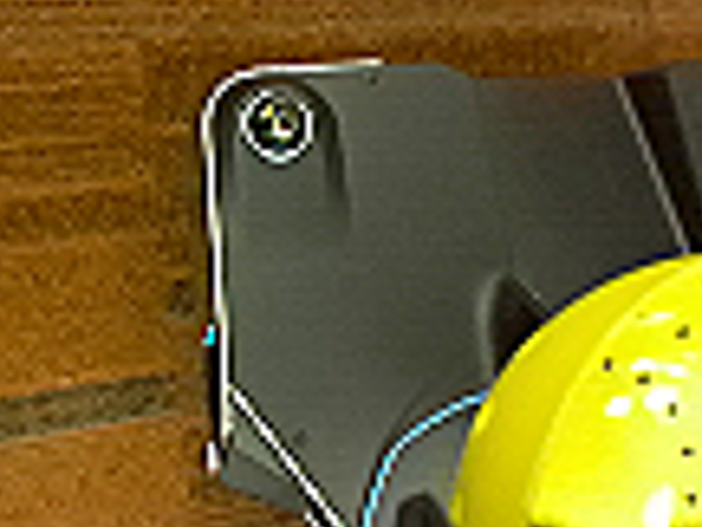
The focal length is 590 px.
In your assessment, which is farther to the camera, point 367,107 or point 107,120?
point 107,120

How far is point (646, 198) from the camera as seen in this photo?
1.827 feet

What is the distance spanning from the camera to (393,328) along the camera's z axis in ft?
1.472

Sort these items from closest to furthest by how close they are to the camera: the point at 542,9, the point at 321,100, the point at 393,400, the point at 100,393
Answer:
the point at 393,400 → the point at 321,100 → the point at 100,393 → the point at 542,9

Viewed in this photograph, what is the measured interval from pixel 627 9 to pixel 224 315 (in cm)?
80.1

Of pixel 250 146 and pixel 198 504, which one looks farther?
pixel 198 504

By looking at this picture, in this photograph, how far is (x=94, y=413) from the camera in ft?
2.193

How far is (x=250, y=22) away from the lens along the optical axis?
767 millimetres

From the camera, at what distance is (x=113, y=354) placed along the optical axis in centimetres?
68.0

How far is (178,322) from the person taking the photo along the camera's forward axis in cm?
69.7

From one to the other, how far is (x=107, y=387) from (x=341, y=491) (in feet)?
1.283

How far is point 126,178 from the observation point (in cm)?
70.9

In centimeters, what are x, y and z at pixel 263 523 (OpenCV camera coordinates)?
(-10.2, 30.2, 68.2)

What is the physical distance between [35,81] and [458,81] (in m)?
0.514

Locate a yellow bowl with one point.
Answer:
[685,400]

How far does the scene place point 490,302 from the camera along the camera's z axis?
0.466 m

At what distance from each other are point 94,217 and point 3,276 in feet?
0.388

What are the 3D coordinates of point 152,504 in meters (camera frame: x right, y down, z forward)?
(-0.224, 0.273, 0.665)
